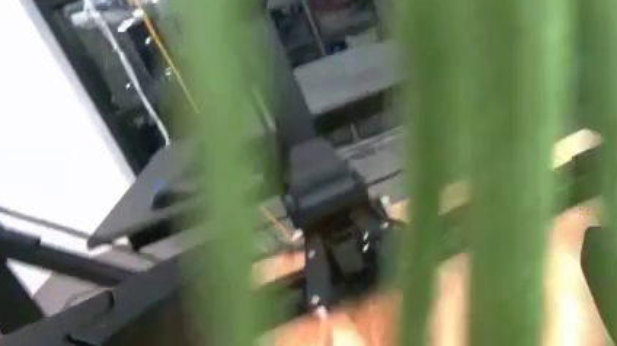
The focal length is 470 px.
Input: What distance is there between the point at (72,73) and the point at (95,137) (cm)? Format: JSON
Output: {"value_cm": 45}
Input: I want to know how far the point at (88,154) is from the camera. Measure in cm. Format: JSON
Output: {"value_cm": 329}
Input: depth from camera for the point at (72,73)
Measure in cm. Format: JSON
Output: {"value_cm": 336}
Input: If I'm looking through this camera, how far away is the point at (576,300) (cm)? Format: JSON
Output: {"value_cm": 41}
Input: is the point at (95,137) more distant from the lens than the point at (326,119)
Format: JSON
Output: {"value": true}
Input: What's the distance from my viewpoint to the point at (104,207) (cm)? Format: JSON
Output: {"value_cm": 330}
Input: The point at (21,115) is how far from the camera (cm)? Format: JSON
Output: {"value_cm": 293}
